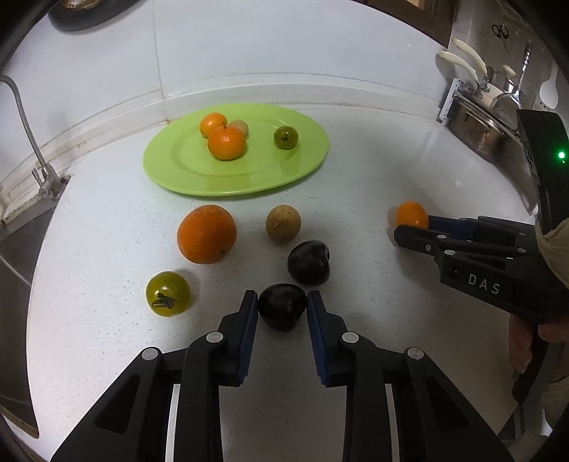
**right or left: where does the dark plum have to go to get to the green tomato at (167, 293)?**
left

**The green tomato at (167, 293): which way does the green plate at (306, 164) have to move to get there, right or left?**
left

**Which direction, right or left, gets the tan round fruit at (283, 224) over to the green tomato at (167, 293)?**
left

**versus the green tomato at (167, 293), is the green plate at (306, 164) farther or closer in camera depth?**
farther

